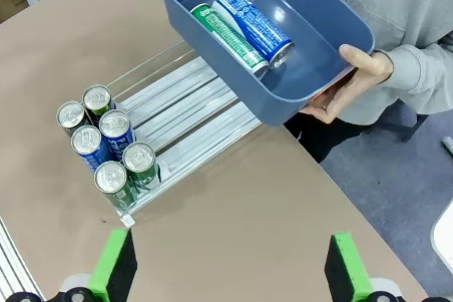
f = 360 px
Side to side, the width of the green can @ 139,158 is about 5 centimeters.
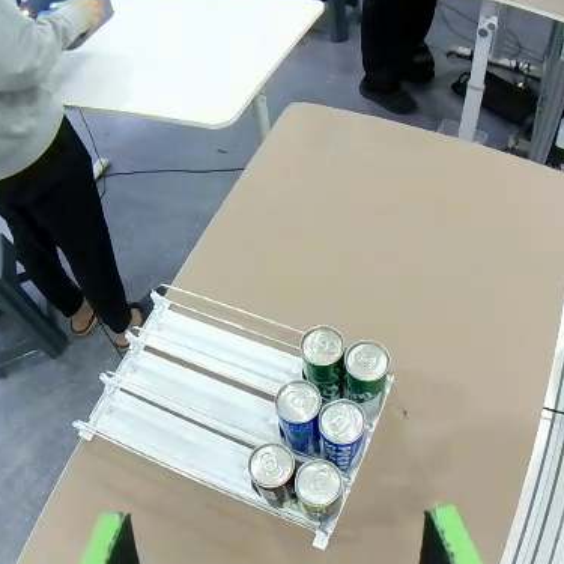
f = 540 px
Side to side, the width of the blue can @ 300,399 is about 4 centimeters.
